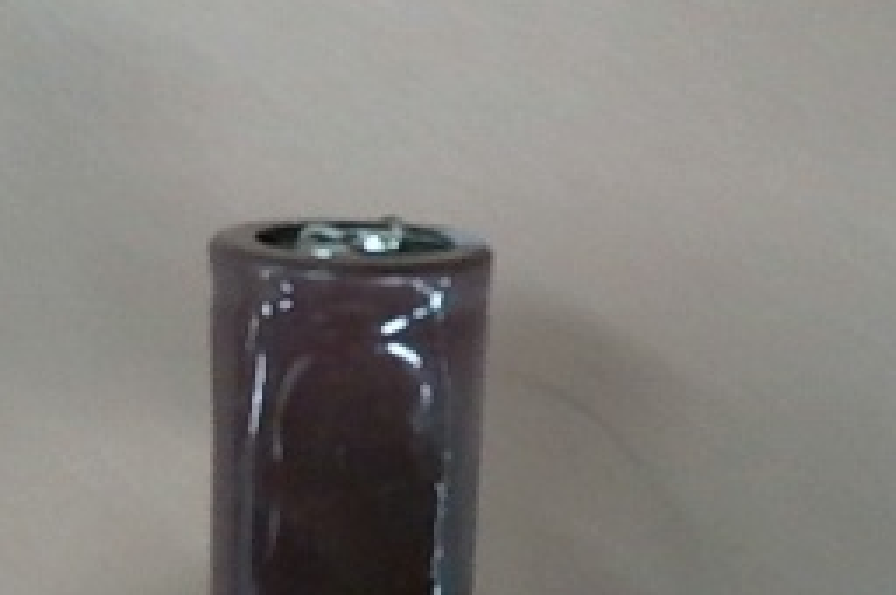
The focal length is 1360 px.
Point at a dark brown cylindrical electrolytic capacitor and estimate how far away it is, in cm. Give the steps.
Location: (348, 323)
Opposite edges: (216, 522), (475, 524)
Size in pixels = sqrt((475 - 216)^2 + (524 - 522)^2) = 259 px
Physical size: about 2.7 cm
Distance = focal length * physical size / size in pixels = 1360 * 2.7 / 259 = 14.2 cm
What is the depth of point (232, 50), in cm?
22.9
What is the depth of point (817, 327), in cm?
22.8
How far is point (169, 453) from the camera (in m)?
0.234
